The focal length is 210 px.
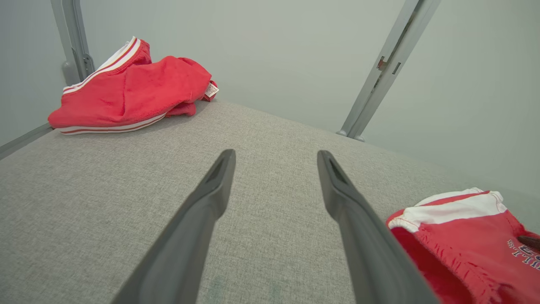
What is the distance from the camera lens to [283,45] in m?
0.62

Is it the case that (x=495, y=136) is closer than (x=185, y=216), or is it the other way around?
(x=185, y=216)

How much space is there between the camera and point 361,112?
2.272ft

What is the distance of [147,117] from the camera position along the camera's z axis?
10.88 inches

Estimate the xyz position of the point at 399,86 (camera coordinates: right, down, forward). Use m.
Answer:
(0.390, -0.179, 0.627)

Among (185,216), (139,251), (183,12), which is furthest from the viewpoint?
(183,12)

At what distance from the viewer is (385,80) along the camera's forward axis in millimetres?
625

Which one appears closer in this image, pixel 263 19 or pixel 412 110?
pixel 263 19

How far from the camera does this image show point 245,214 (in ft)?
0.71

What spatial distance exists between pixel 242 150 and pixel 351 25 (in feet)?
1.64

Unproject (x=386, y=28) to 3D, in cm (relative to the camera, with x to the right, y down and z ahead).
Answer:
(31.2, -31.5, 55.3)

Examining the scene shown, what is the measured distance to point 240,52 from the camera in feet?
2.13

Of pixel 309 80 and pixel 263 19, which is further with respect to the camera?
pixel 309 80

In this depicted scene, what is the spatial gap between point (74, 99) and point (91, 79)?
0.04 metres

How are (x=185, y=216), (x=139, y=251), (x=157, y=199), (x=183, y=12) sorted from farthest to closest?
(x=183, y=12)
(x=157, y=199)
(x=139, y=251)
(x=185, y=216)

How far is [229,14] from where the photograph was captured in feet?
1.96

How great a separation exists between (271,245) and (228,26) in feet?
2.06

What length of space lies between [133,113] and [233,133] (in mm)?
137

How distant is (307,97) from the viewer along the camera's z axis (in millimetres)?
691

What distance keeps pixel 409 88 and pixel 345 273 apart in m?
0.63

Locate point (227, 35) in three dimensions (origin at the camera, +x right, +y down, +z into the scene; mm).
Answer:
(-137, -335, 629)

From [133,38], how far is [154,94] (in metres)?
0.14

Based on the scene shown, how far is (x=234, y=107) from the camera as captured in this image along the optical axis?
1.384 feet
